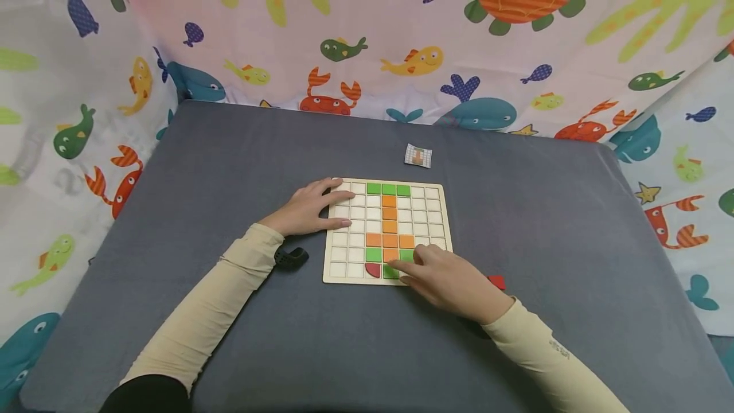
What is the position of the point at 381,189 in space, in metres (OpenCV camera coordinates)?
(0.031, -0.037, 0.540)

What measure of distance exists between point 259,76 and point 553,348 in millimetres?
678

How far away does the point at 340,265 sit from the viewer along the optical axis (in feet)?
1.49

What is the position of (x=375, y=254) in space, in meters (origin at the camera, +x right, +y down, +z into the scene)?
(0.017, 0.089, 0.469)

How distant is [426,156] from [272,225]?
0.36 m

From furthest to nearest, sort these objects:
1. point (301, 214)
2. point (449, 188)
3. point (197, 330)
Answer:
1. point (449, 188)
2. point (301, 214)
3. point (197, 330)

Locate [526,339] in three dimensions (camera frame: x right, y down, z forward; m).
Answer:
(0.190, 0.174, 0.328)

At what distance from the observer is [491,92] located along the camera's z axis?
0.57 meters

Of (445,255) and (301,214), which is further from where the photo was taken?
(301,214)

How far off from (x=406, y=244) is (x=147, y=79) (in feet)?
1.77

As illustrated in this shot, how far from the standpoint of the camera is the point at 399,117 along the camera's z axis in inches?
25.11

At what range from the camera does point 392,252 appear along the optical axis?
47.2cm

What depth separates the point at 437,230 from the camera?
50.6 centimetres

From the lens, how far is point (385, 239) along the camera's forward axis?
1.593 feet

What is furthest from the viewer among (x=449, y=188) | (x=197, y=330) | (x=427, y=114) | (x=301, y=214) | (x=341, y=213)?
(x=427, y=114)

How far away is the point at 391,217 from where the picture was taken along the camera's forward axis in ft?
1.67

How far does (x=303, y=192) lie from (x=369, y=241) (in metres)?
0.15

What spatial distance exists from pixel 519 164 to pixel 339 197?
0.41m

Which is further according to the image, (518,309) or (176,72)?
(176,72)

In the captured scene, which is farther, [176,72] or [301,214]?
[176,72]

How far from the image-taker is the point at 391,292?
1.466ft

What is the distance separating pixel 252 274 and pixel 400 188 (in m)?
0.31

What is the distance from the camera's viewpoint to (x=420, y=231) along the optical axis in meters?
0.50
